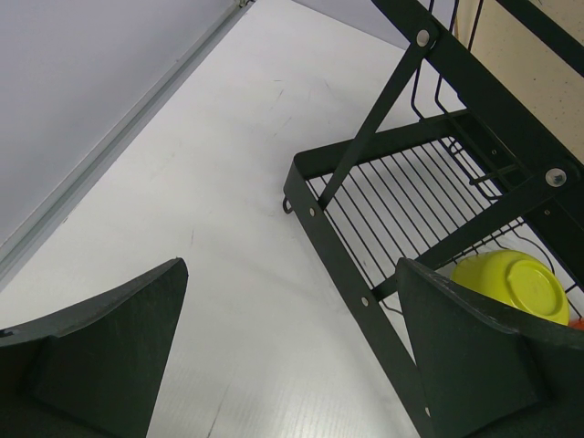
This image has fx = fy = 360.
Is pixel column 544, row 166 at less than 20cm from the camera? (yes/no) yes
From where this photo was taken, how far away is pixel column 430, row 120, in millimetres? 443mm
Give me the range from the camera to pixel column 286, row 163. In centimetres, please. 43.8cm
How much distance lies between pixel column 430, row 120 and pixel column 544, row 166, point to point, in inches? 12.3in
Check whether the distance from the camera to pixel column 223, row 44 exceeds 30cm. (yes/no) yes
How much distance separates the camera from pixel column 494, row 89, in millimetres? 164mm
